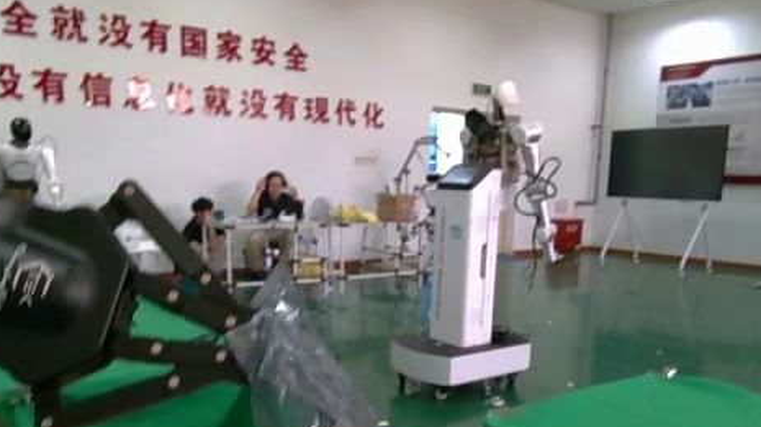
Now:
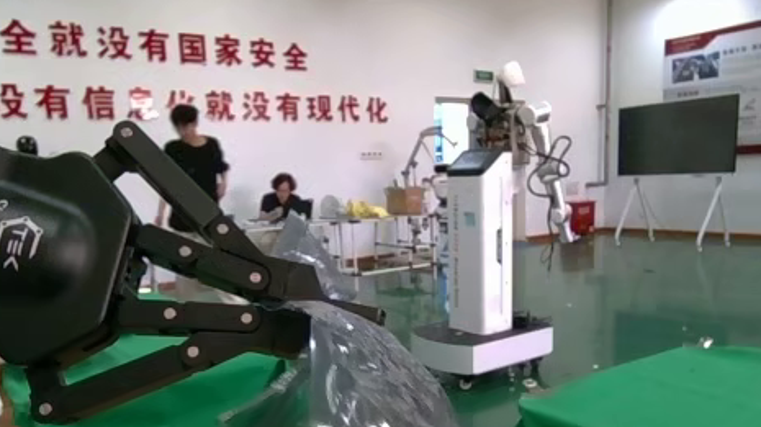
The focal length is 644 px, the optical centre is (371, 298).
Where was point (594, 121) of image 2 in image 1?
[588, 141]
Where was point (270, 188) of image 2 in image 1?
[262, 186]
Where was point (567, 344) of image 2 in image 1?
[544, 360]
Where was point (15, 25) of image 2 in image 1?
[17, 6]
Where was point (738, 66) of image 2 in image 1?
[731, 97]
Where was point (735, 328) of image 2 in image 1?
[711, 354]
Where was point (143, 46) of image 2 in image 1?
[144, 36]
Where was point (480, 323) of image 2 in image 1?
[460, 335]
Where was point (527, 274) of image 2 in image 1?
[512, 288]
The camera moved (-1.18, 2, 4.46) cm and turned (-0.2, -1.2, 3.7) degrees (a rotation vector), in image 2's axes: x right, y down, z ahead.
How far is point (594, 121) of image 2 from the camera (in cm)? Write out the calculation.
Same point in image 1: (588, 141)
Lens distortion: small
Corrected for the turn = (588, 141) rotated by (0.2, 1.2, -3.7) degrees = (593, 123)
Shift in y = 123 - 121 = 2 px, too small to triangulate
Depth by eye ≈ 776.4 cm
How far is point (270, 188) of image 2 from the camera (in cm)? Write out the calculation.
Same point in image 1: (262, 186)
Lens distortion: small
Corrected for the turn = (262, 186) rotated by (0.2, 1.2, -3.7) degrees = (269, 191)
Shift in y = 191 - 188 = 3 px, too small to triangulate
Depth by eye ≈ 609.2 cm
